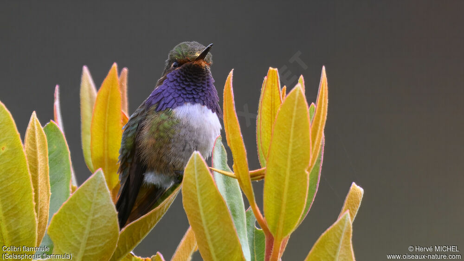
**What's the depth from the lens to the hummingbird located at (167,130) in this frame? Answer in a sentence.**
The camera is separated from the hummingbird located at (167,130) by 21.4 centimetres.

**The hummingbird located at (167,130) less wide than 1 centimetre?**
no

